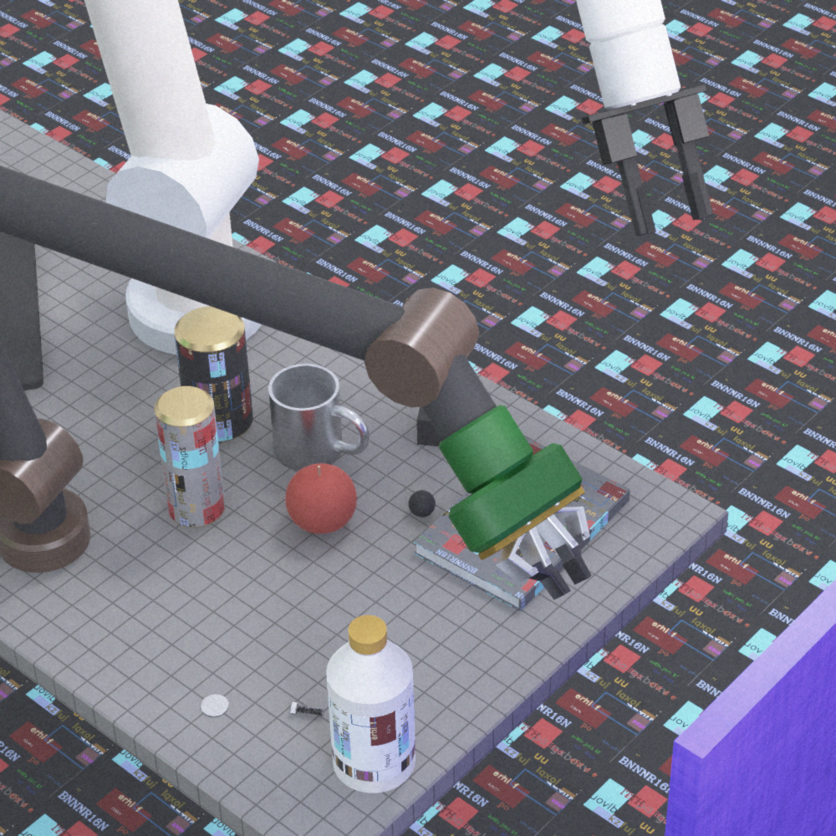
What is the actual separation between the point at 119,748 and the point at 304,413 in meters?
0.77

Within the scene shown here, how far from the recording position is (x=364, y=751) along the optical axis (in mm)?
1698

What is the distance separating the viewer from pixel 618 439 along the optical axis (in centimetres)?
295.9

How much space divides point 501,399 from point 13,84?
6.010ft

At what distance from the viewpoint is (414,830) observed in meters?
2.47

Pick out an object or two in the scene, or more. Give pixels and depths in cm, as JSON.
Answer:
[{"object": "coin", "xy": [214, 706], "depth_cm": 180.1}, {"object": "can", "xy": [190, 456], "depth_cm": 189.8}]

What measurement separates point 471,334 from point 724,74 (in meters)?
2.10

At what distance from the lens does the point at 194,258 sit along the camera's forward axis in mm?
1657

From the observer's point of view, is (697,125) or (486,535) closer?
(486,535)

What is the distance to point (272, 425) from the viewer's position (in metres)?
2.00

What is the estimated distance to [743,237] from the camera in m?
3.29

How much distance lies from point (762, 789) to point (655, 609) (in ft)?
4.60

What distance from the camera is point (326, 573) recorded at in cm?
191.7

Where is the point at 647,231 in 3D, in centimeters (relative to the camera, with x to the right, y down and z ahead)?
(20.2, -16.5, 187.5)

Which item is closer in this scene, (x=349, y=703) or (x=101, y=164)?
(x=349, y=703)

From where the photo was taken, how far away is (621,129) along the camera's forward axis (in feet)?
6.10

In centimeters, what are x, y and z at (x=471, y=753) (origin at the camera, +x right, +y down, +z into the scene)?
(4.5, 27.9, 177.0)

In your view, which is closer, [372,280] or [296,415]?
[296,415]
